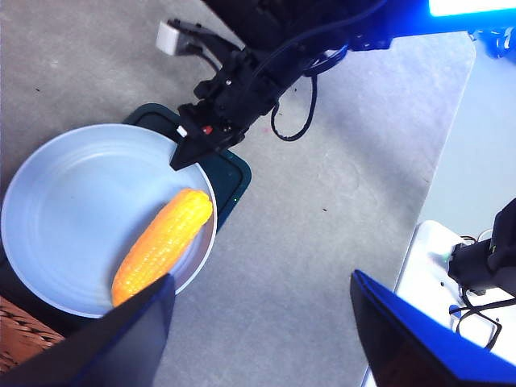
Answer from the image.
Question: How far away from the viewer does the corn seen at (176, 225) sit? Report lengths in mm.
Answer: The camera is 374 mm from the corn seen at (176, 225).

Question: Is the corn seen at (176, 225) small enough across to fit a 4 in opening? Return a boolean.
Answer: true

